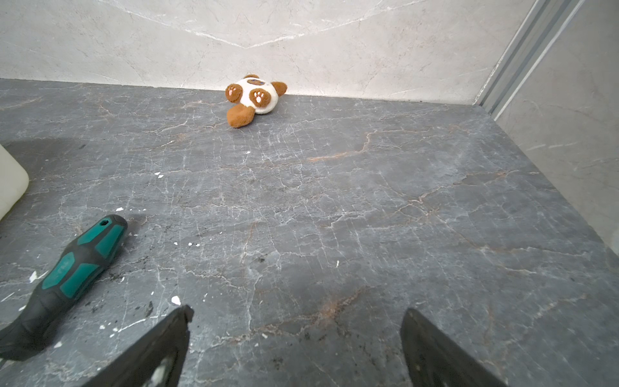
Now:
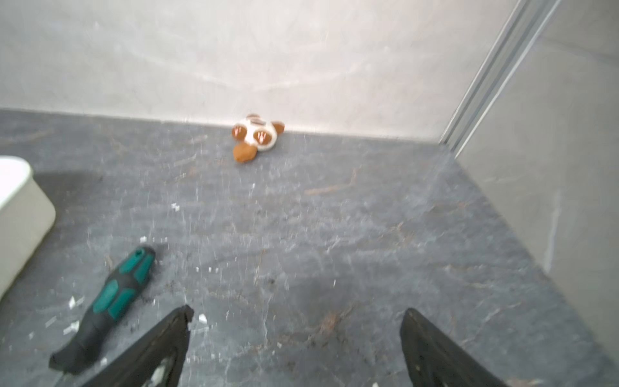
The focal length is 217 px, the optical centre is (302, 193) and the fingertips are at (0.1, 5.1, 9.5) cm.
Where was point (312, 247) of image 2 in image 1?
[312, 221]
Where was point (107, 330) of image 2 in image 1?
[64, 311]
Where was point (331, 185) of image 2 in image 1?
[339, 151]
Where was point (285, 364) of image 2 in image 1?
[270, 360]
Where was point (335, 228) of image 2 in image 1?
[342, 201]
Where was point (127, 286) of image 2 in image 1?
[86, 260]
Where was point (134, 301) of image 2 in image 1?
[101, 279]
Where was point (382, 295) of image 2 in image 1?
[398, 280]
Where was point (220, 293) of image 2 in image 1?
[198, 272]
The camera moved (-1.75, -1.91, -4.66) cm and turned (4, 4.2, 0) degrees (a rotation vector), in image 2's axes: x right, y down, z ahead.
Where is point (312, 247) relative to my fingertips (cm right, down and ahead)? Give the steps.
Match in image 1: (312, 221)
Lens distortion: small
With the camera's turn undone = (312, 221) rotated by (-4, -4.2, 0) degrees = (296, 237)
Shift in x = 296 − 312 = -16 px
Pixels from centre = 296 − 302 = -6 px
Depth = (focal length × move right − pixels from centre × move ahead) ÷ shift = (217 × (-1.75) − (-6) × (-4.66)) ÷ (-16) = (-379.75 − 27.96) ÷ (-16) = -407.71 ÷ (-16) = 25.5 cm
Right of the camera ≈ 1.1 cm
Down from the camera ≈ 5.9 cm
From the fingertips = (right, down, depth) − fingertips = (1.1, 5.9, 25.5) − (0.1, 5.1, 9.5) = (1.0, 0.8, 16.0) cm
Is that point where the fingertips would close? no
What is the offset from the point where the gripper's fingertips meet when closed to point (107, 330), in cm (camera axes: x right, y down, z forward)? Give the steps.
Match in image 1: (64, 311)
Lens distortion: small
With the camera's turn undone = (64, 311) rotated by (-4, -4.2, 0) degrees = (13, 344)
Shift in x = 13 − 107 = -94 px
Pixels from centre = 13 − 302 = -289 px
Depth = (focal length × move right − pixels from centre × move ahead) ÷ shift = (217 × (-1.75) − (-289) × (-4.66)) ÷ (-94) = (-379.75 − 1346.74) ÷ (-94) = -1726.49 ÷ (-94) = 18.4 cm
Right of the camera ≈ -16.6 cm
Down from the camera ≈ 10.9 cm
From the fingertips = (right, down, depth) − fingertips = (-16.6, 10.9, 18.4) − (0.1, 5.1, 9.5) = (-16.7, 5.8, 8.9) cm
Is that point where the fingertips would close? no
